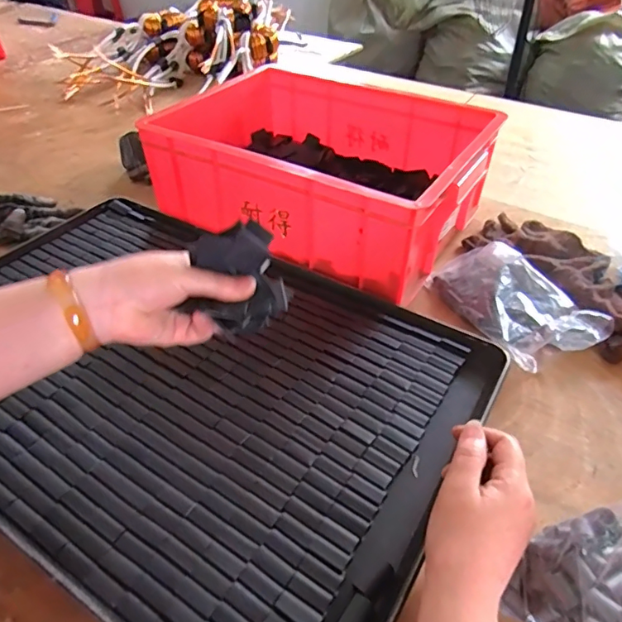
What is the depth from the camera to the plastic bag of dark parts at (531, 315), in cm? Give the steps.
Edge pixels: (456, 256), (588, 349)
True span across the view ≈ 18.6 cm
Span in the image = sqrt((588 - 456)^2 + (349 - 256)^2) = 161 px
Focal length ≈ 500 px
Distance from the camera = focal length * true span / span in the image = 500 * 18.6 / 161 = 57.8 cm
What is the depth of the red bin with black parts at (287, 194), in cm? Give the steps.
Edge pixels: (143, 117), (469, 221)
True span across the view ≈ 47.6 cm
Span in the image = sqrt((469 - 143)^2 + (221 - 117)^2) = 342 px
Distance from the camera = focal length * true span / span in the image = 500 * 47.6 / 342 = 69.6 cm
